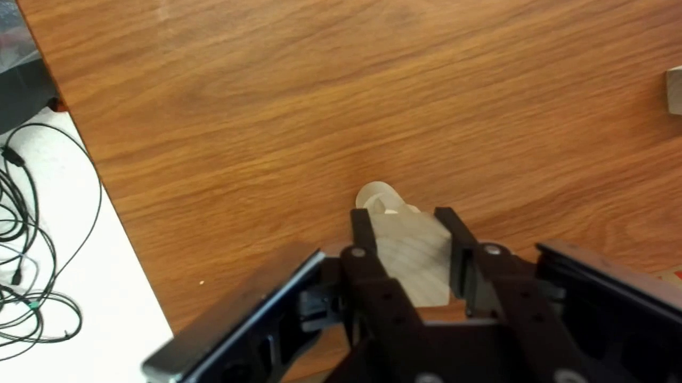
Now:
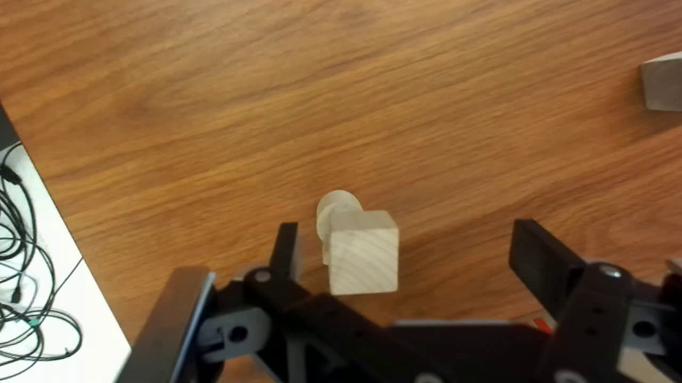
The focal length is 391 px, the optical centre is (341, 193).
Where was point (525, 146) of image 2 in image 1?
[553, 144]
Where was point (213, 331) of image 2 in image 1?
[318, 300]
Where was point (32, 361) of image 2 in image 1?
[31, 343]
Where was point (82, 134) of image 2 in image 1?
[136, 120]
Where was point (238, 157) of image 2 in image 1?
[284, 147]
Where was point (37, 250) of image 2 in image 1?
[39, 232]
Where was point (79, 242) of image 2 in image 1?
[125, 224]
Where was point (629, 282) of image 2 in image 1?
on the gripper
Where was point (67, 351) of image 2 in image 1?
[66, 334]
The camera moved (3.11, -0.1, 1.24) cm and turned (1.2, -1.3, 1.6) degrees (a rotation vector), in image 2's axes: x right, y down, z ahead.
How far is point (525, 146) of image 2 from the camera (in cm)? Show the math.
Same point in image 1: (553, 144)
Lens distortion: small
Without the rotation = (553, 144) rotated by (-1.2, 1.3, -1.6) degrees = (563, 146)
Shift in x = 563 - 525 = 38 px
Pixels from centre = 563 - 341 = 222 px
Depth = (focal length * move right - pixels from centre * move ahead) / shift = (391 * 3.11 - 222 * 1.24) / 38 = (1216.01 - 275.28) / 38 = 940.73 / 38 = 24.8 cm
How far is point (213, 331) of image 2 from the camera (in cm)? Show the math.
Same point in image 1: (318, 300)
Lens distortion: small
Without the rotation = (318, 300) rotated by (-1.2, 1.3, -1.6) degrees = (330, 309)
Shift in x = 330 - 213 = 117 px
Pixels from centre = 330 - 341 = -11 px
Depth = (focal length * move right - pixels from centre * move ahead) / shift = (391 * 3.11 - (-11) * 1.24) / 117 = (1216.01 - (-13.64)) / 117 = 1229.65 / 117 = 10.5 cm
